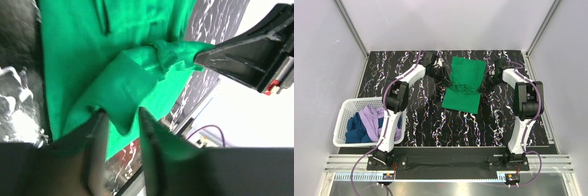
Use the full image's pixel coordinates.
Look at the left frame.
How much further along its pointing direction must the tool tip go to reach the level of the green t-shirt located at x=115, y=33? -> 0.062 m
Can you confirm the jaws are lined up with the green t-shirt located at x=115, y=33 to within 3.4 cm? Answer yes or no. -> yes
